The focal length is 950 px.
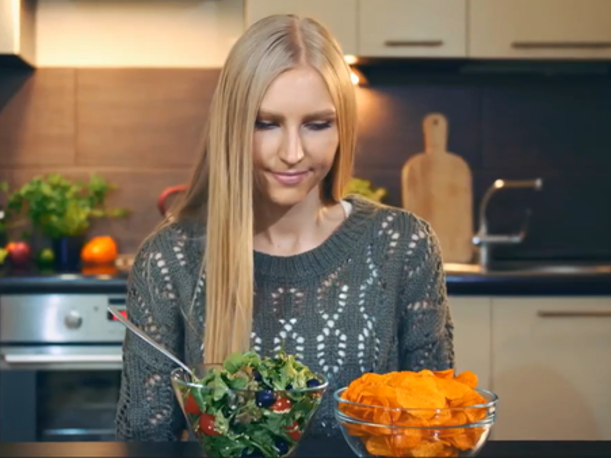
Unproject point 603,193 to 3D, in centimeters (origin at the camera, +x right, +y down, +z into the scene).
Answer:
(94, -11, 304)

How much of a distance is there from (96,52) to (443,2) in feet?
3.50

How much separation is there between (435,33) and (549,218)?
75 cm

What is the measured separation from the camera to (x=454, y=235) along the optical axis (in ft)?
9.23

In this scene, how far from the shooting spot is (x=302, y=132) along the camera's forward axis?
1.28m

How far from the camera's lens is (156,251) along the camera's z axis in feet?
4.76

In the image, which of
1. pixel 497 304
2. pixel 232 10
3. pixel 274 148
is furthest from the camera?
pixel 232 10

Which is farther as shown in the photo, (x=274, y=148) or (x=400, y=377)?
(x=274, y=148)

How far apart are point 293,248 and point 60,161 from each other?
5.37 feet

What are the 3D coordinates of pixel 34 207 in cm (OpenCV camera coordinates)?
(-79, -6, 276)

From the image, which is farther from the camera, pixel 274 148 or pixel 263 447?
pixel 274 148

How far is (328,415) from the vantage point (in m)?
1.37

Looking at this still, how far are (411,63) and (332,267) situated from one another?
4.78 feet

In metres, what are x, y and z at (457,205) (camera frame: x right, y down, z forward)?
(0.45, -0.07, 2.82)

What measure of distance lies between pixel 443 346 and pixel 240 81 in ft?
1.66

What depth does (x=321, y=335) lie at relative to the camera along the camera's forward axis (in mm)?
1427

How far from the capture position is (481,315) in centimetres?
246

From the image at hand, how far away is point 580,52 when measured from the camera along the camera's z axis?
2.70 meters

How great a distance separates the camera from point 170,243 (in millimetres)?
1461

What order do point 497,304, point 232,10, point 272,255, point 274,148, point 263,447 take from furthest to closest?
point 232,10
point 497,304
point 272,255
point 274,148
point 263,447

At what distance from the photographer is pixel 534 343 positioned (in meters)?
2.47

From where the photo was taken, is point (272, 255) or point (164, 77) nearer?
point (272, 255)

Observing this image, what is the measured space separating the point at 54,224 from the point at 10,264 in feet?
0.57
